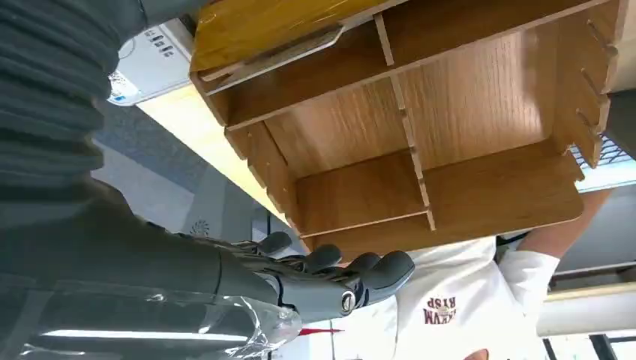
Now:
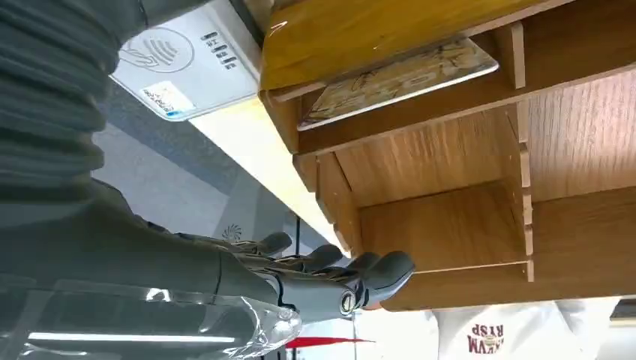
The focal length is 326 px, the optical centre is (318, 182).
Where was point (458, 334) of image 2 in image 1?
[415, 308]
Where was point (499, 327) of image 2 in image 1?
[451, 299]
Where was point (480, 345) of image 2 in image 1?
[435, 317]
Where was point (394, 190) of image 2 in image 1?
[324, 161]
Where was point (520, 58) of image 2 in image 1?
[385, 42]
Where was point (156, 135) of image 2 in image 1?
[117, 134]
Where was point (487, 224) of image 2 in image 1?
[397, 185]
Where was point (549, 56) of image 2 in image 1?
[412, 40]
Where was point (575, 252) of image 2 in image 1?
[467, 204]
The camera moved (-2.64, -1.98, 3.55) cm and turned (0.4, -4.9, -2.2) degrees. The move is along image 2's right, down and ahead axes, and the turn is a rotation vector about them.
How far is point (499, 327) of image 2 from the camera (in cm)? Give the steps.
Same point in image 1: (451, 299)
Lens distortion: small
Corrected for the turn = (451, 299) rotated by (-0.4, 4.9, 2.2) degrees = (480, 312)
Disparity in x = 480 - 499 = -19 px
Pixels from centre = 480 - 318 = 162 px
Depth = (focal length * move right - pixels from centre * move ahead) / disparity = (326 * (-2.64) - 162 * 3.55) / (-19) = (-860.64 - 575.1) / (-19) = -1435.74 / (-19) = 75.6 cm
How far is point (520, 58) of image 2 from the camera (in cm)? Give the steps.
Same point in image 1: (385, 42)
Lens distortion: small
Corrected for the turn = (385, 42) rotated by (-0.4, 4.9, 2.2) degrees = (420, 45)
Disparity in x = 420 - 520 = -100 px
Pixels from centre = 420 - 318 = 102 px
Depth = (focal length * move right - pixels from centre * move ahead) / disparity = (326 * (-2.64) - 102 * 3.55) / (-100) = (-860.64 - 362.1) / (-100) = -1222.74 / (-100) = 12.2 cm
